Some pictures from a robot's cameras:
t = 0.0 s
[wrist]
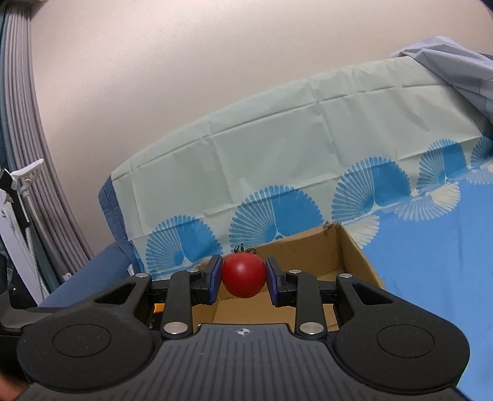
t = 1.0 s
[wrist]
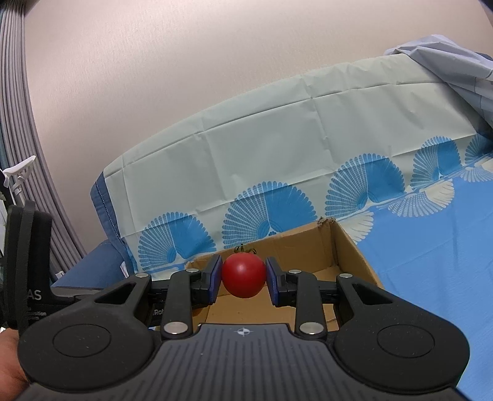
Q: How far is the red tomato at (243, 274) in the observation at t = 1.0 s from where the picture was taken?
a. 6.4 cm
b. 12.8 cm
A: b. 12.8 cm
